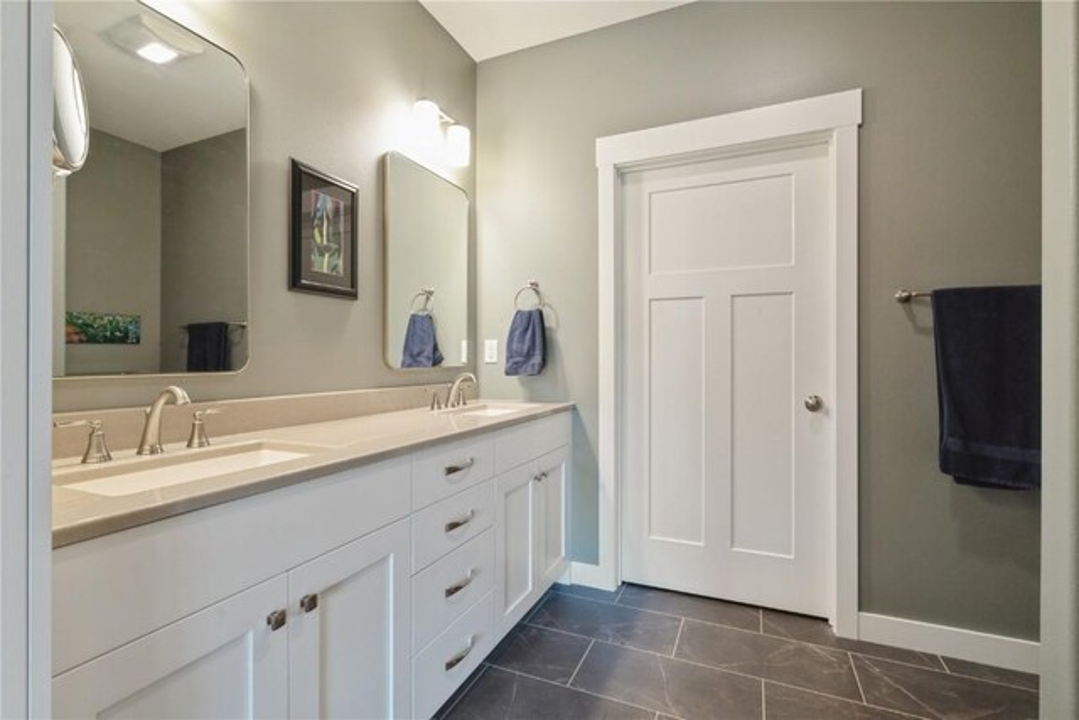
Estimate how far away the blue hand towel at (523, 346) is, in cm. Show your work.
Edge pixels: (526, 308), (526, 376)
Physical size ~ 32.5 cm
Size in the image = 376 - 308 = 68 px
Focal length ~ 480 px
Distance = focal length * physical size / size in the image = 480 * 32.5 / 68 = 229.4 cm
